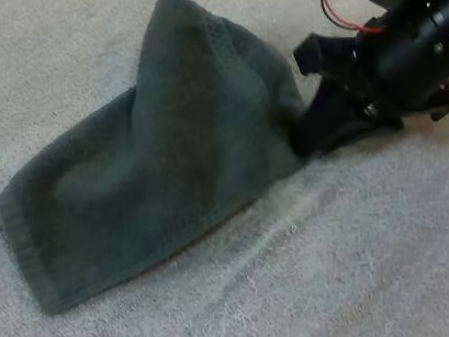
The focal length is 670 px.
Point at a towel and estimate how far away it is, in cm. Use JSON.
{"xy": [156, 168], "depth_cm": 43.7}
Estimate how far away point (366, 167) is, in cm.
49.6
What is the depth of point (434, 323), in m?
0.443
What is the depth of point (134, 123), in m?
0.449
